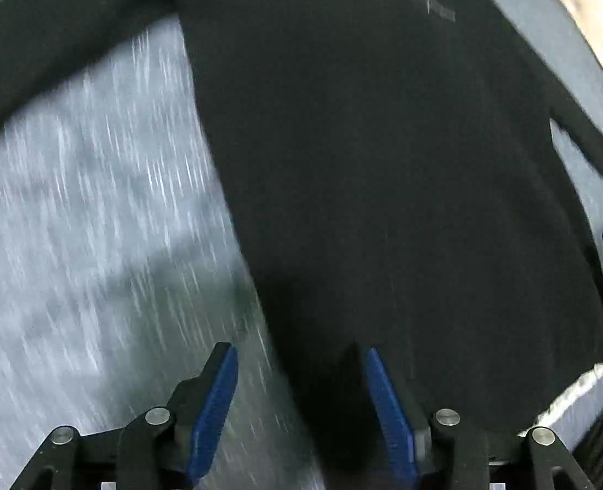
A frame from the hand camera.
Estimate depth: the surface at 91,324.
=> The camera's distance to the surface at 91,324 comes out to 12.8 centimetres.
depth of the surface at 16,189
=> The estimated depth of the surface at 16,189 from the camera is 12.2 centimetres.
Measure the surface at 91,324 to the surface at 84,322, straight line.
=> As the crow flies, the surface at 91,324 to the surface at 84,322 is 0.4 centimetres.
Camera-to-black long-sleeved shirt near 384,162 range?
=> The estimated depth of the black long-sleeved shirt near 384,162 from the camera is 19.5 centimetres.
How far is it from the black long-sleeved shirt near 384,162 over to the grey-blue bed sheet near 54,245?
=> The straight-line distance between the black long-sleeved shirt near 384,162 and the grey-blue bed sheet near 54,245 is 18.5 centimetres.
